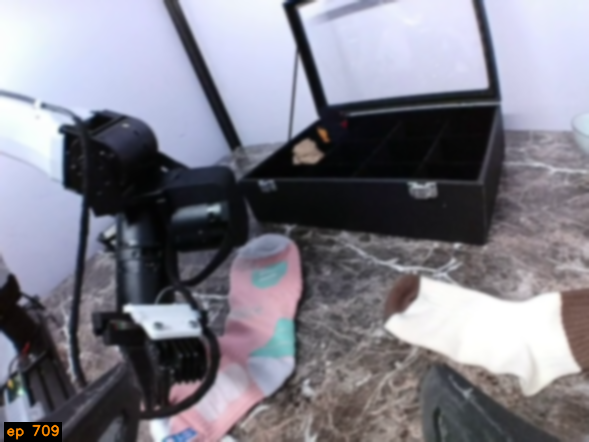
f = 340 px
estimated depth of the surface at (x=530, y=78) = 0.438 m
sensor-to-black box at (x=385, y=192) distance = 0.357 m
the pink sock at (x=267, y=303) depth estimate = 0.348 m
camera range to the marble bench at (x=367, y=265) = 0.363 m
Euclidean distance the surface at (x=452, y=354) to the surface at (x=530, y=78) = 0.490 m
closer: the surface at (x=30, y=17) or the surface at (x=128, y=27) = The surface at (x=30, y=17)
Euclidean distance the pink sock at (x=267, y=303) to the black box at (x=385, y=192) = 0.174 m
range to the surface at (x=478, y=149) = 0.403 m
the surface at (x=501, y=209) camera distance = 0.352 m
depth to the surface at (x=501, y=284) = 0.270 m
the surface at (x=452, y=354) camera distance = 0.231 m
